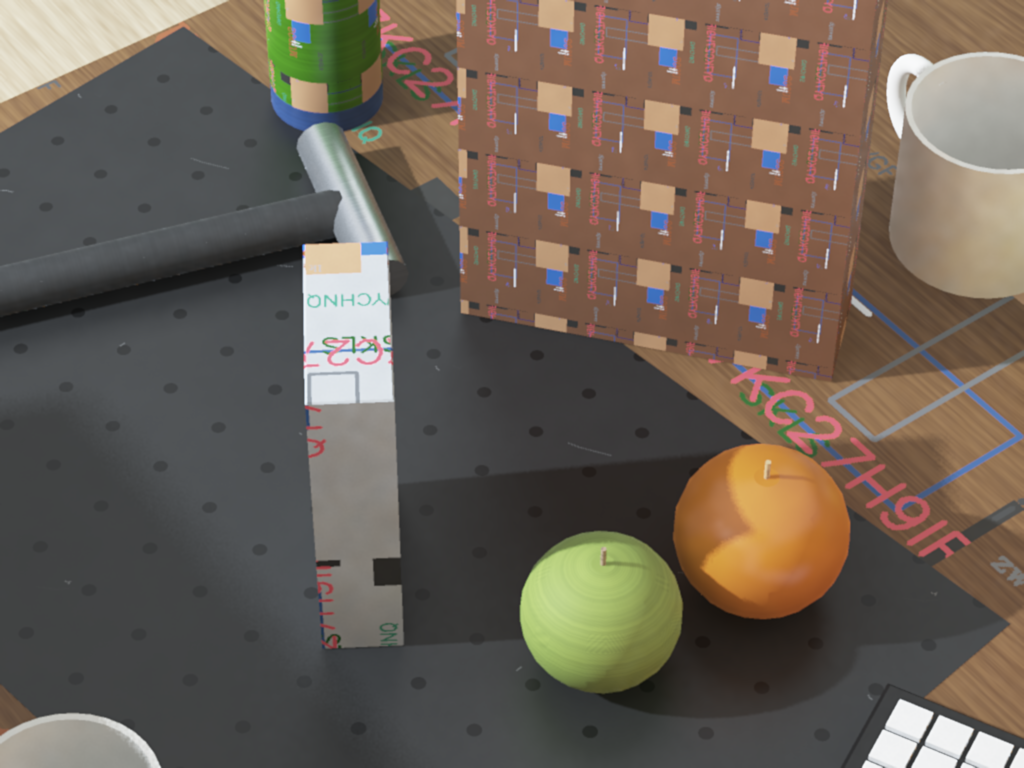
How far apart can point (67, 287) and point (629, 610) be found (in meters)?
0.37

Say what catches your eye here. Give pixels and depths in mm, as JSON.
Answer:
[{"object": "hammer", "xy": [218, 236], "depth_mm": 1519}]

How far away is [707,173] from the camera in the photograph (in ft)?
4.60

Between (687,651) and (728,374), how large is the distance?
17.8 cm

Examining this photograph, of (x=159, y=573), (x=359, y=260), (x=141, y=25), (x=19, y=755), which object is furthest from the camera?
(x=141, y=25)

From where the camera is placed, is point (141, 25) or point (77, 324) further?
point (141, 25)

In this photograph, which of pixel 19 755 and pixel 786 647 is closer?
pixel 19 755

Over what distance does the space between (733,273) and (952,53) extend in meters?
0.28

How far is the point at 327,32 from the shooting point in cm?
155.6

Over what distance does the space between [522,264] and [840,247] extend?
0.537ft

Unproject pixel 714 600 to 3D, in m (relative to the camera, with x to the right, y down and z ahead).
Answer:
(0.092, 0.098, 1.354)

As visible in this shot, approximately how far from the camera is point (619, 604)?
4.276ft

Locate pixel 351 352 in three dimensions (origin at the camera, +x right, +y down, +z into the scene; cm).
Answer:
(-6.8, -1.3, 126.5)

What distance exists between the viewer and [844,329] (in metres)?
1.50

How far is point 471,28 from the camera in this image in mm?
1375

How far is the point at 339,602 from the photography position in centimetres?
134.1

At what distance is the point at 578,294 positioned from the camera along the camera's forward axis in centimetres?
148.2

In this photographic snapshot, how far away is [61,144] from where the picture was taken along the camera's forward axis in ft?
5.25
